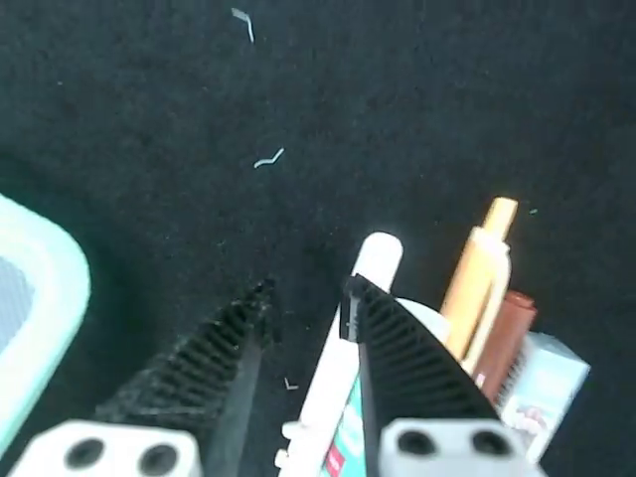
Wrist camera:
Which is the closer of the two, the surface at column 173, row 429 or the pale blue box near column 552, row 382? the surface at column 173, row 429
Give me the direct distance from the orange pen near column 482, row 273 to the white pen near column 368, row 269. about 3.3 cm
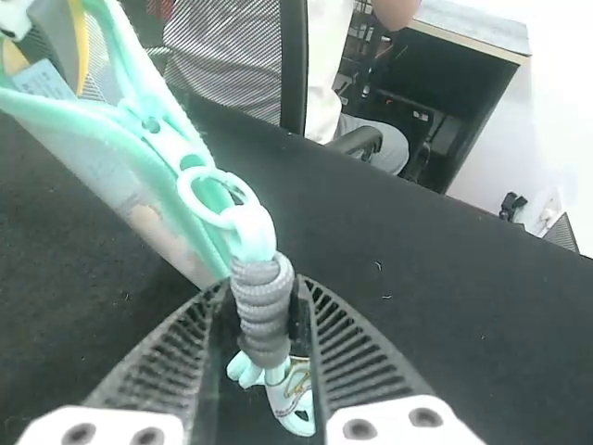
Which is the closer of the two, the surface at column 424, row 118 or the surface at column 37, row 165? the surface at column 37, row 165
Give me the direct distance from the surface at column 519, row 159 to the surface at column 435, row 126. about 27.3 cm
